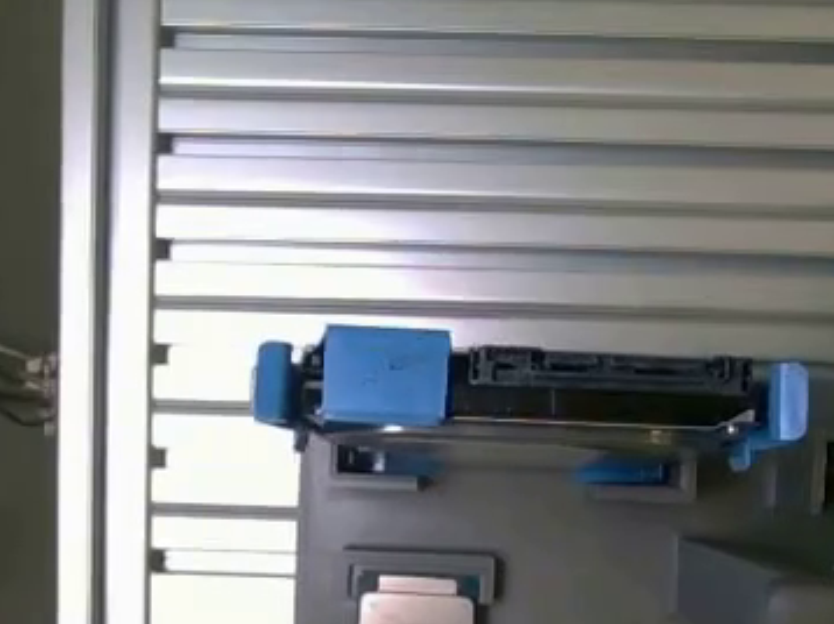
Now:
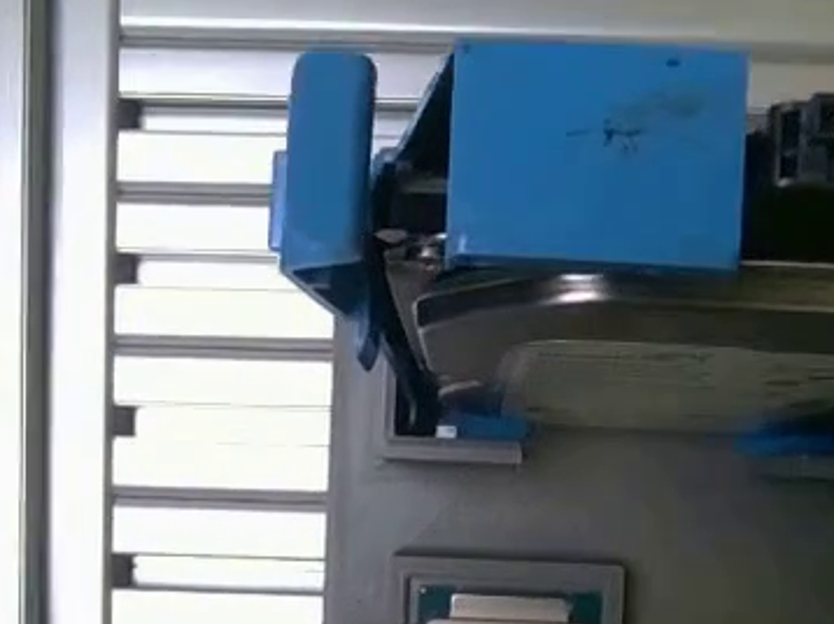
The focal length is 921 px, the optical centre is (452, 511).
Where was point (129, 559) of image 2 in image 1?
[162, 553]
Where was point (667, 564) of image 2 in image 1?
[528, 556]
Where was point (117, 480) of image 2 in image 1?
[155, 499]
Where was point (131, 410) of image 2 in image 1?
[164, 450]
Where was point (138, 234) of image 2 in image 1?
[169, 329]
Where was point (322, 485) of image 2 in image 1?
[295, 503]
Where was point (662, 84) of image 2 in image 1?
[413, 347]
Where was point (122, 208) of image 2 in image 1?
[158, 313]
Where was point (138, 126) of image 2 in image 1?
[169, 253]
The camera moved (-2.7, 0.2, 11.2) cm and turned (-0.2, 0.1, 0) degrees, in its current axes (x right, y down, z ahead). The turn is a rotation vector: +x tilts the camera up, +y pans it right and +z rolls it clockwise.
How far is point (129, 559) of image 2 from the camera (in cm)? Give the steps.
Match in image 1: (162, 553)
Lens distortion: small
Corrected for the turn = (162, 553) rotated by (0.2, -0.1, 0) degrees = (160, 550)
Parallax in x = 160 - 129 = 31 px
Pixels from centre = 160 - 452 = -292 px
Depth = (focal length · move right - pixels from centre · move ahead) / parallax = (921 · (-2.7) - (-292) · 11.2) / 31 = (-2486.7 - (-3270.4)) / 31 = 783.7 / 31 = 25.3 cm
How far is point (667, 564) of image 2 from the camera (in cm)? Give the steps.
Match in image 1: (528, 556)
Lens distortion: small
Corrected for the turn = (528, 556) rotated by (0.2, -0.1, 0) degrees = (526, 553)
Parallax in x = 526 - 667 = -141 px
Pixels from centre = 526 - 452 = 74 px
Depth = (focal length · move right - pixels from centre · move ahead) / parallax = (921 · (-2.7) - 74 · 11.2) / (-141) = (-2486.7 - 828.8) / (-141) = -3315.5 / (-141) = 23.5 cm
